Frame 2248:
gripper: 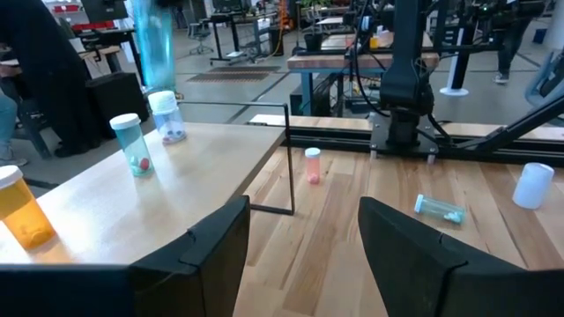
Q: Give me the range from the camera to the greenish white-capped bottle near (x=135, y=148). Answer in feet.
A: 1.0
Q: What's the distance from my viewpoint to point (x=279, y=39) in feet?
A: 17.0
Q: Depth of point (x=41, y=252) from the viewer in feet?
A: 0.7
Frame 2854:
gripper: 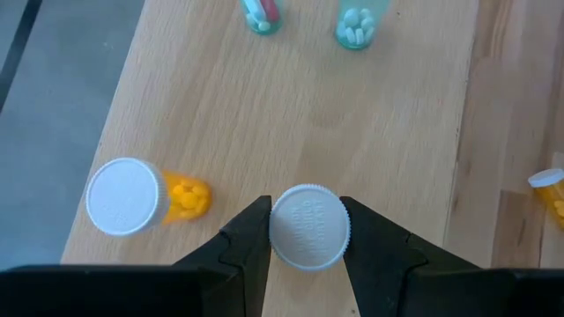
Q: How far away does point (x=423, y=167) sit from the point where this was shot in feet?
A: 0.5
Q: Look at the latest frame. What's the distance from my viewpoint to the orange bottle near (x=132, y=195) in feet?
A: 0.3
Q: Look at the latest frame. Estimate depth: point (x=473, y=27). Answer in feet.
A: 0.5
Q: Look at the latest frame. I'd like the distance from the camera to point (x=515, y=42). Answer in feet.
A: 1.0
